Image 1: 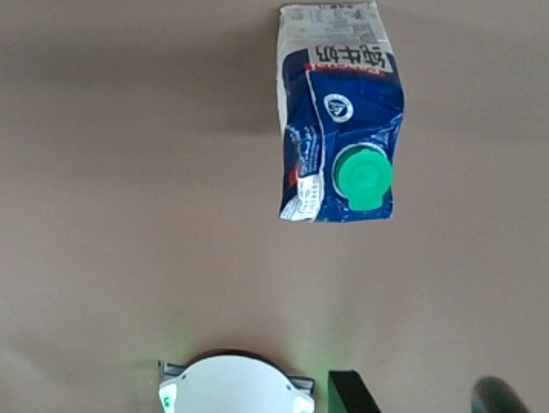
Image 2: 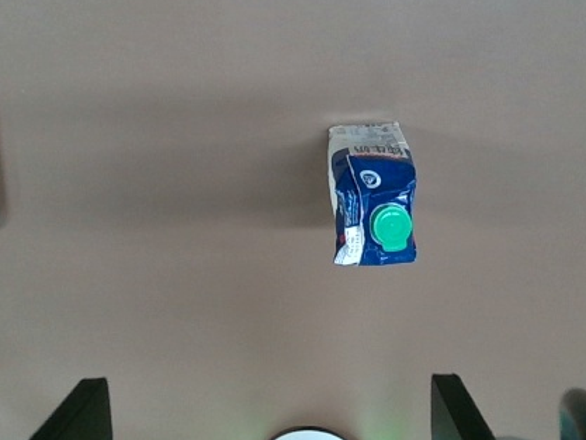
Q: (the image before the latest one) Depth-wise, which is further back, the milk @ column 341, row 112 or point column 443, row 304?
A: My answer is point column 443, row 304.
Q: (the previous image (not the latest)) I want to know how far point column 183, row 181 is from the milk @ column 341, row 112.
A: roughly 27.4 cm
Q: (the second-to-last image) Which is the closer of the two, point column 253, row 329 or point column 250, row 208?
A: Point column 250, row 208 is in front.
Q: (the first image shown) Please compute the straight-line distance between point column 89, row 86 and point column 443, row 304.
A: About 42.5 cm, straight-line.
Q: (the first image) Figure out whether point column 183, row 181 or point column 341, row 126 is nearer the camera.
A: It looks like point column 341, row 126 is nearer.
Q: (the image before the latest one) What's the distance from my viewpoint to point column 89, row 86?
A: I'd say 51.8 cm.
